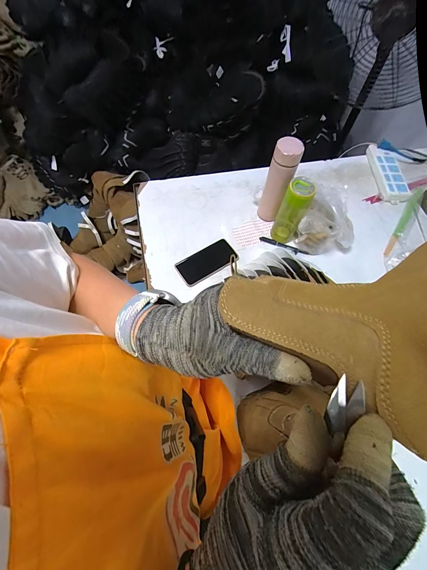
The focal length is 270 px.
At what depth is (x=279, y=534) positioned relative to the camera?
12.5 cm

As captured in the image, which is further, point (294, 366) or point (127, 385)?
point (127, 385)

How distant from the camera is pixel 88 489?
17.2 cm

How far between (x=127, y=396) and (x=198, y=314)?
9.9 centimetres

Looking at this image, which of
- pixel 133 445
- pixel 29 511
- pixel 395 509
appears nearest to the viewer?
pixel 395 509

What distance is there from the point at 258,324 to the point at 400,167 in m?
1.075

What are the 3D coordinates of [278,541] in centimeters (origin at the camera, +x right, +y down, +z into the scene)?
(2.9, 11.6, 12.4)

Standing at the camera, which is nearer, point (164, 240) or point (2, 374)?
point (2, 374)

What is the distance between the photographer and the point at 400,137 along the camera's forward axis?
4.642 ft

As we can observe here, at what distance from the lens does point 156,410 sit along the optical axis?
10.07 inches

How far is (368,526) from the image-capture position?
10.3 cm

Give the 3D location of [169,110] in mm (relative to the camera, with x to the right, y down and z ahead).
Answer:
(-247, -977, 1531)

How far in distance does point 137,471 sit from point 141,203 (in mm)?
758

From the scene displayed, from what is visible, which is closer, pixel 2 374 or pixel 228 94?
pixel 2 374

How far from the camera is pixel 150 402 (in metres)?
0.250

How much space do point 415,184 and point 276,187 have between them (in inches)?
21.86

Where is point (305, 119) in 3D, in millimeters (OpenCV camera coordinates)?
(538, -971, 1599)

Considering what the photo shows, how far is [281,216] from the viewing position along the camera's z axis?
756mm

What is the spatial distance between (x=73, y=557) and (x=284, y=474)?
0.409ft

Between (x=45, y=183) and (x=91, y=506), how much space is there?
206.7 centimetres

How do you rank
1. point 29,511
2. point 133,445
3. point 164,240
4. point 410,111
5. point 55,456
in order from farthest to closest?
point 410,111
point 164,240
point 133,445
point 55,456
point 29,511

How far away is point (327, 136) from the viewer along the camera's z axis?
5.494ft

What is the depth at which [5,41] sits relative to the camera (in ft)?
4.784
